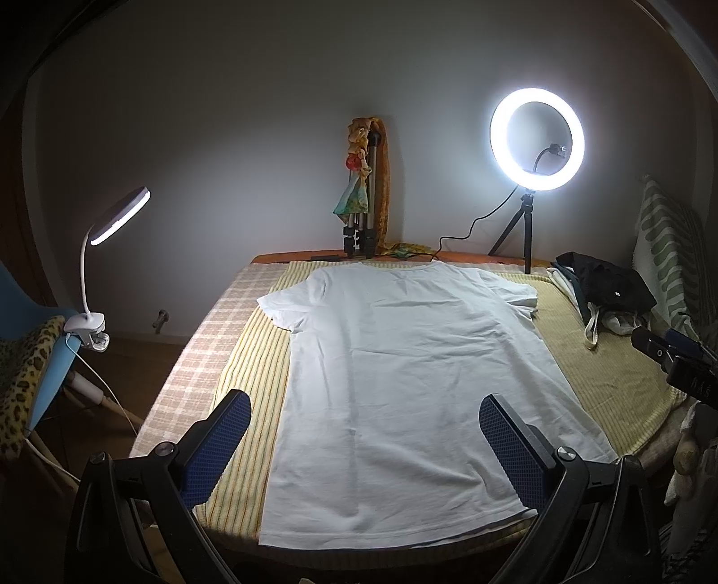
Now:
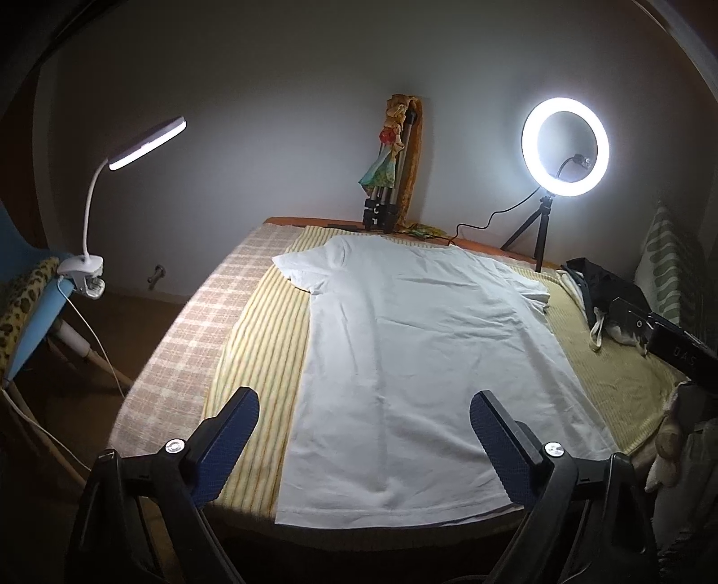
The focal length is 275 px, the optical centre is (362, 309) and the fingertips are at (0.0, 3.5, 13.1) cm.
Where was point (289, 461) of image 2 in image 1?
[270, 491]
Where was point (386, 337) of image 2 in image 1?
[359, 368]
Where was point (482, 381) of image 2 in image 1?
[458, 402]
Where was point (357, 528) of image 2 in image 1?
[328, 549]
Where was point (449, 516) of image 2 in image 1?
[418, 539]
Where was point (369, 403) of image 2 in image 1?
[340, 436]
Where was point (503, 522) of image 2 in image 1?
[479, 543]
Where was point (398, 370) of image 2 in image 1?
[370, 400]
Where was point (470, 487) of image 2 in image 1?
[441, 510]
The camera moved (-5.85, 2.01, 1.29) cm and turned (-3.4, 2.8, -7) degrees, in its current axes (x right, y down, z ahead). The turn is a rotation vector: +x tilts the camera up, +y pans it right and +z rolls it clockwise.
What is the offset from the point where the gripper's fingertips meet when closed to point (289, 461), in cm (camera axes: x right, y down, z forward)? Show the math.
In image 1: (270, 491)
Lens distortion: too large to triangulate
Estimated depth ≈ 21.3 cm
Right of the camera ≈ -6.5 cm
Down from the camera ≈ 13.6 cm
Offset = (right, down, depth) − fingertips = (-6.5, 13.6, 21.3) − (0.0, 3.5, 13.1) = (-6.5, 10.1, 8.2) cm
Between the fingers? no
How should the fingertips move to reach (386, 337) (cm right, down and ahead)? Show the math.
In image 1: (359, 368)
Lens distortion: small
Without the rotation = (359, 368) rotated by (3.4, -2.8, 7) degrees = (340, 350)
Shift in x = 340 − 386 = -46 px
Pixels from centre = 340 − 362 = -22 px
Depth = (focal length × move right − pixels from centre × move ahead) ÷ shift = (275 × (-5.85) − (-22) × 1.29) ÷ (-46) = (-1608.75 − (-28.38)) ÷ (-46) = -1580.37 ÷ (-46) = 34.4 cm
Right of the camera = (x − centre x) × depth ÷ focal length = (386 − 362) × 34.4 ÷ 275 = 3.0 cm
Down from the camera = (y − centre y) × depth ÷ focal length = (337 − 309) × 34.4 ÷ 275 = 3.5 cm
Offset = (right, down, depth) − fingertips = (3.0, 3.5, 34.4) − (0.0, 3.5, 13.1) = (3.0, 0.0, 21.3) cm
Between the fingers? no
